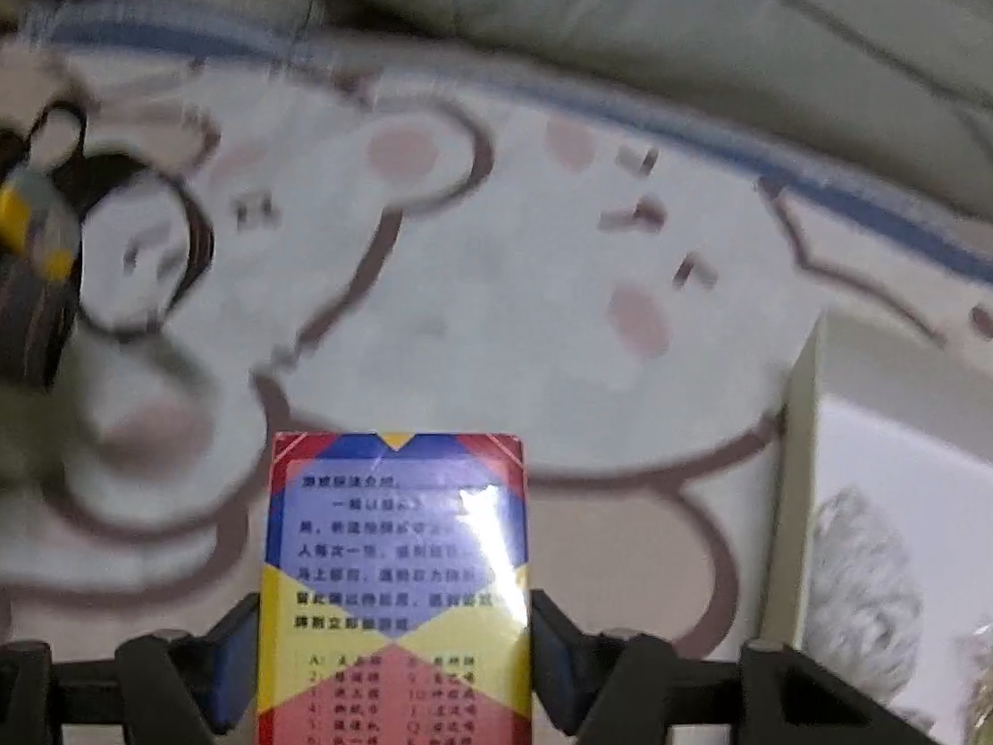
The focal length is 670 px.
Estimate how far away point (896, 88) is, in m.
0.40
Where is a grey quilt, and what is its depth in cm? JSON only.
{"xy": [889, 48], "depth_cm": 38.7}
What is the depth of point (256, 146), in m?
0.39
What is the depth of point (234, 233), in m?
0.35
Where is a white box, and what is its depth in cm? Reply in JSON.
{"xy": [904, 427], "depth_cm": 26.3}
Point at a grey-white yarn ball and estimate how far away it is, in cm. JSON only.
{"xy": [865, 605], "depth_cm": 17.8}
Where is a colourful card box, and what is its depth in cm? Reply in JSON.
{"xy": [393, 670], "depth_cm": 12.0}
